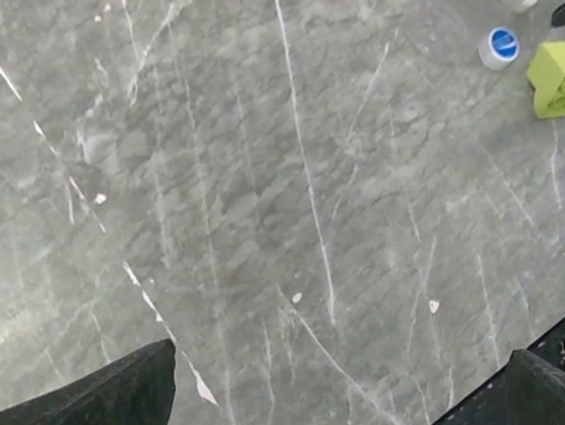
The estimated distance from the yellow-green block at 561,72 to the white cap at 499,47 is 5 cm.
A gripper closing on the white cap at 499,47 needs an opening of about 3 cm.
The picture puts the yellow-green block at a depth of 45 cm.
